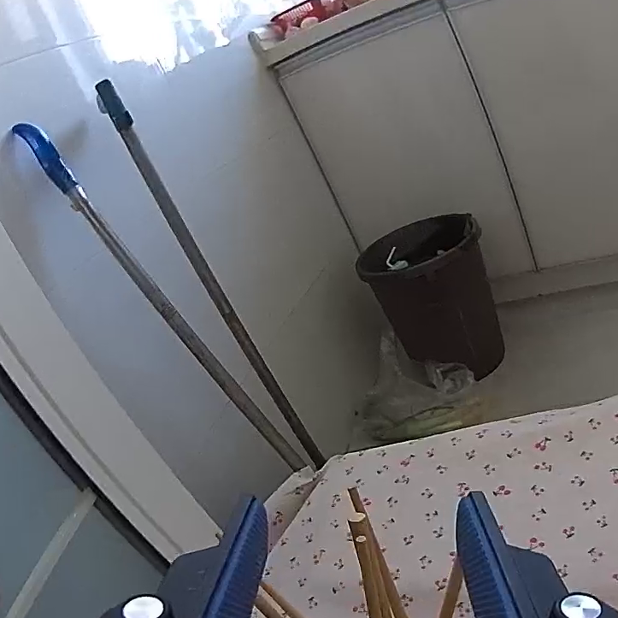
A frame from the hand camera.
Is a small leftward camera yaw a good way to centre the brown bin seen at 437,303?
Options: no | yes
-> no
Stitching this image onto the right end of a panorama, would the brown bin seen at 437,303 sit nearer the stitch line than the far edge?
Options: no | yes
-> no
